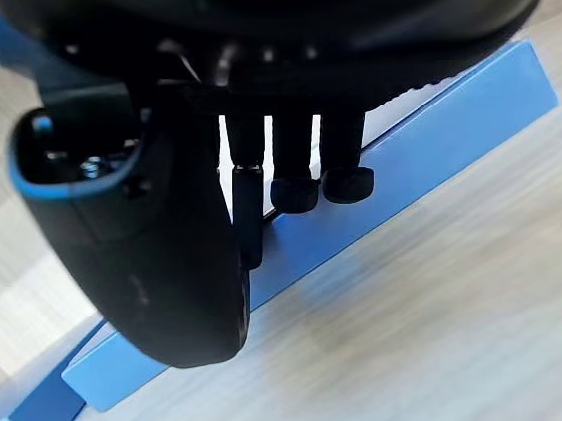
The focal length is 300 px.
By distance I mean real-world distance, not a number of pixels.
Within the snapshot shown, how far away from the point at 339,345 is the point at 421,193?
0.093m

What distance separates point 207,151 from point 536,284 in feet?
0.314

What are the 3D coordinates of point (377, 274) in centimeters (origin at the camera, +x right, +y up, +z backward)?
(4.3, -2.8, -13.6)

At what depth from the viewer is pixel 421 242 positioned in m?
0.134

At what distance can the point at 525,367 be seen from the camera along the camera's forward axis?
0.069m

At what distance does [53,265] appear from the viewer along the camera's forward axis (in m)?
0.371

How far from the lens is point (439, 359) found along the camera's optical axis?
3.34 inches

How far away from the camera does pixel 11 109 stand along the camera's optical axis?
1.166 ft

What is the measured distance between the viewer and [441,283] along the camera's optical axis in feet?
0.354

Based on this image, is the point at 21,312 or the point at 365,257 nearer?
the point at 365,257

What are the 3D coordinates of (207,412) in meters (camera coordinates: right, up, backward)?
(-0.032, -0.087, -0.132)

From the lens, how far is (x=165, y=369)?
0.610 ft

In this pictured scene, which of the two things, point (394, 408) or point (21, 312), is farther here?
point (21, 312)

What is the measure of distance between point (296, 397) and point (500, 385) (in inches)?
2.51

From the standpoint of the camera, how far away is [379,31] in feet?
0.152

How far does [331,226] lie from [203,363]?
4.16 inches

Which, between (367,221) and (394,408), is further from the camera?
(367,221)

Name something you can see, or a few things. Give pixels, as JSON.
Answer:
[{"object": "folder", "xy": [433, 149]}]
